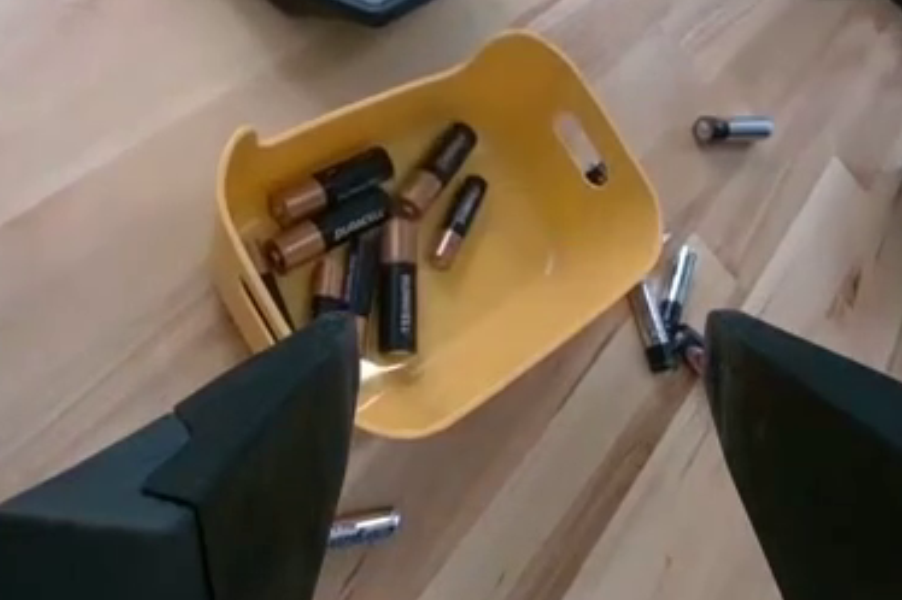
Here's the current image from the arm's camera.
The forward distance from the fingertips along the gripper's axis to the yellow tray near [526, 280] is 201 mm.
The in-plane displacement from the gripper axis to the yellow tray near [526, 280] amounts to 12 mm to the right and 82 mm down.
